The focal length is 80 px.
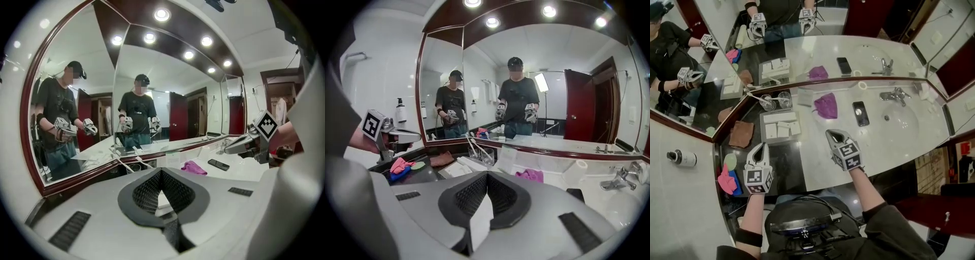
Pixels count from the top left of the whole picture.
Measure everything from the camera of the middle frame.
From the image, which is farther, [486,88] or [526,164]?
[486,88]

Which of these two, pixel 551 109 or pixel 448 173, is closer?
pixel 448 173

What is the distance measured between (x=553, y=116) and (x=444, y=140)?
241.7cm

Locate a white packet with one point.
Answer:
(479,226)

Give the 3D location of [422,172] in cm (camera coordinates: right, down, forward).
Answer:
(-41.8, 26.0, 36.2)

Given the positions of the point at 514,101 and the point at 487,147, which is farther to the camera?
the point at 514,101

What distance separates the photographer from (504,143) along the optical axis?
1.428 feet

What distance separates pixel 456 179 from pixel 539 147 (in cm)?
40.4

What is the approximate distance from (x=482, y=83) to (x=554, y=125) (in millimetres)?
2258

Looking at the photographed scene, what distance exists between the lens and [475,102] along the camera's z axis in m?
0.94

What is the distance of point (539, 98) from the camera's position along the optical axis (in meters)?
1.66

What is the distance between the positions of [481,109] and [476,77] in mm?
514

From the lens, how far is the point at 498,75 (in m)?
1.58

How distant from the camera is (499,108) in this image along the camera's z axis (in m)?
0.85

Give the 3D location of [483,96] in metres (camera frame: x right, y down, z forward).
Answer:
(-0.087, -0.585, 1.189)

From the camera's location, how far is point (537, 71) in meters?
1.35

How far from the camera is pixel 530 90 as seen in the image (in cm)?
78.0

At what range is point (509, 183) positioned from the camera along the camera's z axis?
0.239 ft
